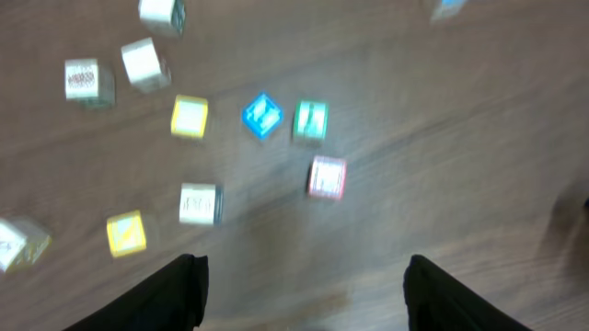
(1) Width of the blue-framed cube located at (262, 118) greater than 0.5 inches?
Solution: yep
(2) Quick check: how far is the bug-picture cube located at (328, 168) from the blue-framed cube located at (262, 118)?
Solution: 3 inches
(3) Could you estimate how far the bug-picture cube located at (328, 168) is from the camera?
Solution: 11 inches
